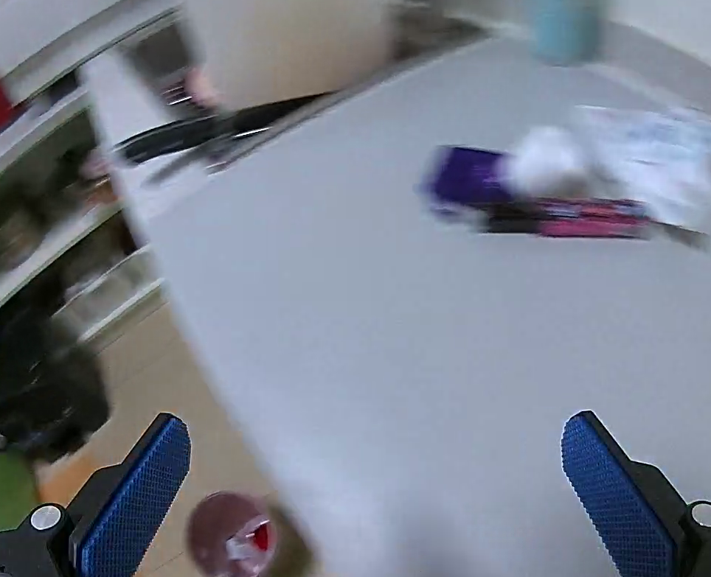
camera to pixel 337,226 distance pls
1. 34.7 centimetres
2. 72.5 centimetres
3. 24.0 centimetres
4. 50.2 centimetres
1
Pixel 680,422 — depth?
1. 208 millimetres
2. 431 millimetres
1
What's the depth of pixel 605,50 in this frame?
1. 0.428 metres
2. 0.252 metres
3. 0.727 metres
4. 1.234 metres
1
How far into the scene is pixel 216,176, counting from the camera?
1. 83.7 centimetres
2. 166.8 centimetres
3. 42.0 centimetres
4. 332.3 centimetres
3
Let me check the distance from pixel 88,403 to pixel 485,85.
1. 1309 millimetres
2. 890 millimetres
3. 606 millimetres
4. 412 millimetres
1
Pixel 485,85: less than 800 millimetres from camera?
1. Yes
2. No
1
